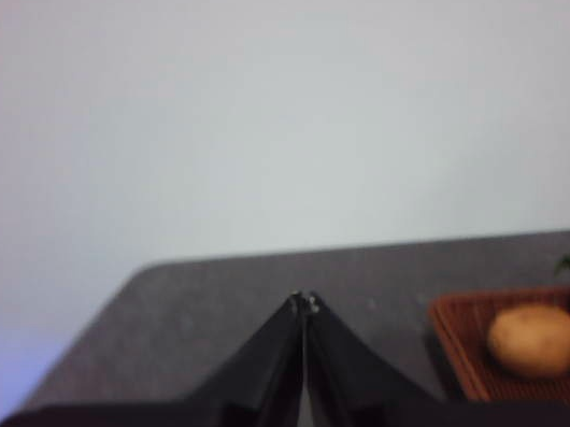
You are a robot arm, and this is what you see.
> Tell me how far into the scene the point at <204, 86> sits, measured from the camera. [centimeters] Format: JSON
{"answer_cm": 74.8}
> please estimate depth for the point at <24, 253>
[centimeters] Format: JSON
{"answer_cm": 83.5}
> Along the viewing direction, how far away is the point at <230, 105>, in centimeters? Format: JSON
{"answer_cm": 75.5}
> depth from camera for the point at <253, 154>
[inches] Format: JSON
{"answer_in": 30.4}
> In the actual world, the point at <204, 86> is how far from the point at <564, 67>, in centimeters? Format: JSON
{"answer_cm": 53.7}
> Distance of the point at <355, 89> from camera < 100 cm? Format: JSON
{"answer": true}
